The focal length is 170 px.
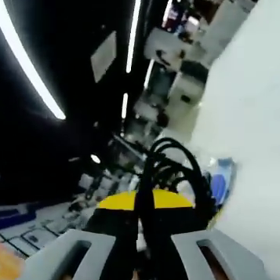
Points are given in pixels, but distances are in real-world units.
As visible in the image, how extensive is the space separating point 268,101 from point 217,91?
19.27 inches

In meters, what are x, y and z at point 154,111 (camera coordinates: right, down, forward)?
(0.513, -0.965, 5.623)

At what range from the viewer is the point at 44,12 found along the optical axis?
1602 mm

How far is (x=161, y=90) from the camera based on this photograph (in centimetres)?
524.3

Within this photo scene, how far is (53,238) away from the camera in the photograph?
216.4 cm

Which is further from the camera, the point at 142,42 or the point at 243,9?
the point at 142,42

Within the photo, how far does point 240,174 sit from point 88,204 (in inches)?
101.91

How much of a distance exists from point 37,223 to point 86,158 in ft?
9.659

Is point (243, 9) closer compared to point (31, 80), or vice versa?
point (243, 9)

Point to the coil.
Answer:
(177,166)

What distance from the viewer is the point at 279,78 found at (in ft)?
0.998

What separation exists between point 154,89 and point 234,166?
5.193m

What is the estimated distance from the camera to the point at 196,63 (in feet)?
10.804

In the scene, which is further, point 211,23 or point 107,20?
point 107,20

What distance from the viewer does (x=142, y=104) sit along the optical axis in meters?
5.659

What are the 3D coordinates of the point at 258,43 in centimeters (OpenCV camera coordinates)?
(47.6, -35.9, 44.8)

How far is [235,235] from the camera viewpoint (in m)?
0.279

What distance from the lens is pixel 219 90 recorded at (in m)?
0.781
